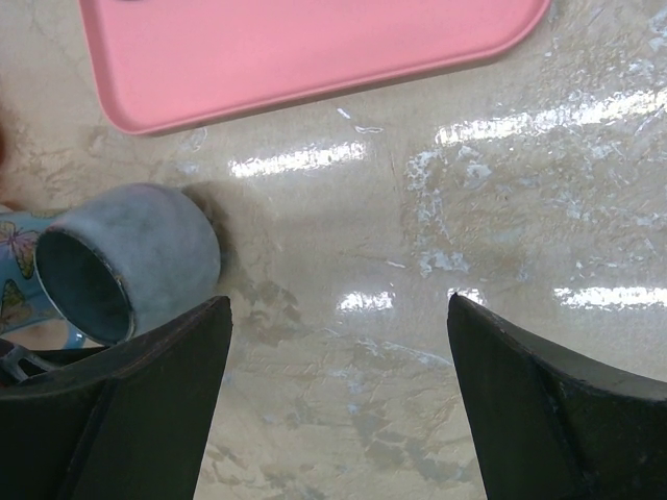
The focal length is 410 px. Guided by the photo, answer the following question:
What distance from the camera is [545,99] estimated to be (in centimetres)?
21.3

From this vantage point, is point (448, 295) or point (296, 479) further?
point (296, 479)

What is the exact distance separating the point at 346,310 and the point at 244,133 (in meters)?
0.140

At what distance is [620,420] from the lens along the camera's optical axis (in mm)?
56

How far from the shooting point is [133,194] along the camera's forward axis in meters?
0.253

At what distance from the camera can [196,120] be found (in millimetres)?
278

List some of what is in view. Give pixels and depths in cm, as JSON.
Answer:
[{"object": "marbled table", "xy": [500, 240], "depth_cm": 23.5}, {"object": "pink plastic tray", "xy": [302, 52], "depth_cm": 25.2}]

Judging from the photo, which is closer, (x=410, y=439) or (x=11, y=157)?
(x=410, y=439)

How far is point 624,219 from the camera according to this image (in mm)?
211

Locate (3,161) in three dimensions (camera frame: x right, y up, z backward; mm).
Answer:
(-315, 88, -377)

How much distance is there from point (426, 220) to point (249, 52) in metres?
0.158

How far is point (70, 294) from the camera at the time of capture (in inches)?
10.30

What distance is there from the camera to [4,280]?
0.257m

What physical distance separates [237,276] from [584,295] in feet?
0.748

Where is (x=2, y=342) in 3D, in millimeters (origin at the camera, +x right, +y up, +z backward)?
(-155, -39, -185)

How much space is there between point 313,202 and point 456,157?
95mm

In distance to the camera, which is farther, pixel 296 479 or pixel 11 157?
pixel 11 157

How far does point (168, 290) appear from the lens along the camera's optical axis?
245mm
